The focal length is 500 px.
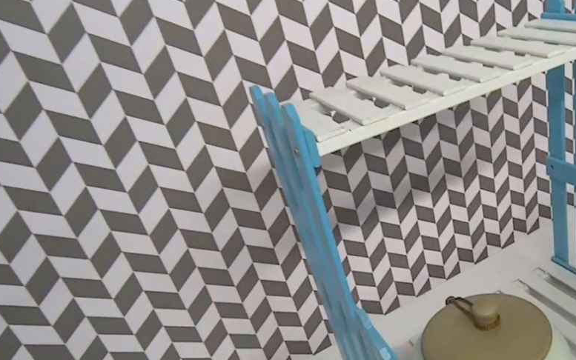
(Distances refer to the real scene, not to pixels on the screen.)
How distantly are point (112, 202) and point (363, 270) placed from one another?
26.7cm

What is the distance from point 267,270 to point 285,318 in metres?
0.063

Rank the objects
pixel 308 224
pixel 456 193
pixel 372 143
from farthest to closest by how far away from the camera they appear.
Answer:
pixel 456 193 > pixel 372 143 > pixel 308 224

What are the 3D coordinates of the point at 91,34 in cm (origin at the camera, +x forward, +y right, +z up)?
(45.9, -14.2, 10.0)

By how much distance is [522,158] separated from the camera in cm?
63.2

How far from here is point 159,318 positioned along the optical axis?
52.1 cm

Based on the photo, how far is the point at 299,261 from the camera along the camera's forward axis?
558 millimetres

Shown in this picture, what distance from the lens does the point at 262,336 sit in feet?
1.842

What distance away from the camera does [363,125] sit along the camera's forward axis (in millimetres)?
337

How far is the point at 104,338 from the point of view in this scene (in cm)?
50.9

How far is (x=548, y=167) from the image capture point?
50.8 centimetres

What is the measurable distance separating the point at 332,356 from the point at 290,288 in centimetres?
8.7

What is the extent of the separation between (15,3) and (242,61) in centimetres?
16.2

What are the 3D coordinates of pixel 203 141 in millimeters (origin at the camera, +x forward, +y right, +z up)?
(501, -70, 28)

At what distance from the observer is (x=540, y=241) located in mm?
619

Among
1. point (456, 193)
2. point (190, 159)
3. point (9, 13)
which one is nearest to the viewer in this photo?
point (9, 13)

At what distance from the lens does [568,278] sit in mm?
522

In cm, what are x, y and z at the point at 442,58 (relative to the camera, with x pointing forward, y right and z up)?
(42.5, 13.6, 9.7)

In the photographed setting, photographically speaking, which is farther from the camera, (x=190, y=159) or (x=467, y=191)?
(x=467, y=191)

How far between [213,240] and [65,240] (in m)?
0.121

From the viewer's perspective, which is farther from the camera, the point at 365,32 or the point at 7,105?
the point at 365,32

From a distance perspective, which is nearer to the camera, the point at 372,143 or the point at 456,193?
the point at 372,143

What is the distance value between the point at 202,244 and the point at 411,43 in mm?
297
